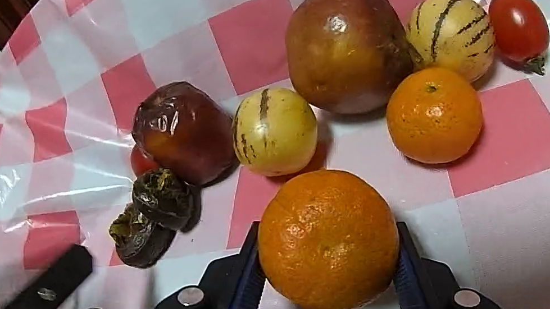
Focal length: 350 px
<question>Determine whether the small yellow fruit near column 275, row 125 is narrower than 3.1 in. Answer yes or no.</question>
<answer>Yes.</answer>
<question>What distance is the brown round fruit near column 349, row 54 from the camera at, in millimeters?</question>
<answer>150 mm.</answer>
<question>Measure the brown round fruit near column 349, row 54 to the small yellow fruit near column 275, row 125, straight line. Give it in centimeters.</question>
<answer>4.7 cm.</answer>
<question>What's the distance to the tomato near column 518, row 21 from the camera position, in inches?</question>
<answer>5.7 in.</answer>
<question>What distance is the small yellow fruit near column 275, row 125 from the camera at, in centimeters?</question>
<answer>15.7 cm.</answer>
